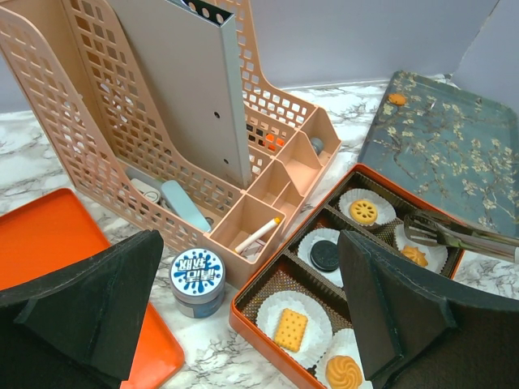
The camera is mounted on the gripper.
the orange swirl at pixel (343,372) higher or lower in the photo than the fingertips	lower
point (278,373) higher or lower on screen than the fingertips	lower
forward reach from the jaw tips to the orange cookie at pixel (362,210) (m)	0.24
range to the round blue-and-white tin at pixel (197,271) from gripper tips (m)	0.24
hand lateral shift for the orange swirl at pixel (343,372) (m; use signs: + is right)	0.10
